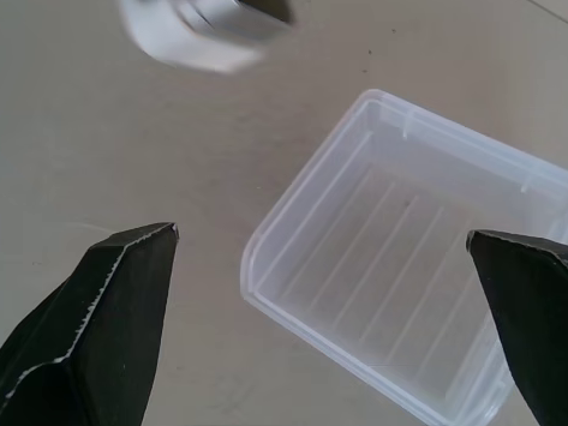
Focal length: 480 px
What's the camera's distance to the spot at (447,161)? 26.0 centimetres.
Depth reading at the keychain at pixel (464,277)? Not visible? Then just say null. null
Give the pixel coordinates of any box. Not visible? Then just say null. (423,279)
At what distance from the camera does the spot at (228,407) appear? 21.9 centimetres.
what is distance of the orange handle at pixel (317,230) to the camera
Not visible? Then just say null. null
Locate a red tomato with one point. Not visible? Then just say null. null
